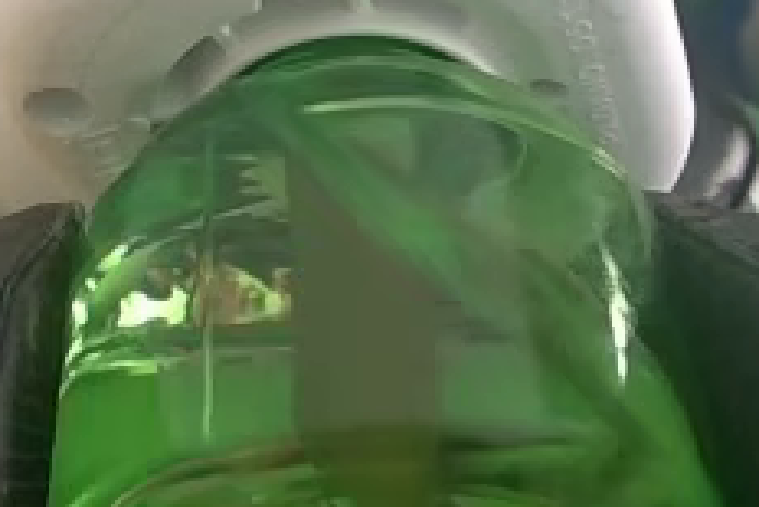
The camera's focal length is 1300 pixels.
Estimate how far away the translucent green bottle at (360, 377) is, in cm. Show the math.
Real size ≈ 3.6 cm
Edge pixels: (67, 377), (662, 377)
Size in pixels = 662 - 67 = 595 px
Depth = focal length * real size / size in pixels = 1300 * 3.6 / 595 = 7.9 cm
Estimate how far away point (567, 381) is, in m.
0.07
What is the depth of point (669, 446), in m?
0.07
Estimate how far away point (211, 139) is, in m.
0.09
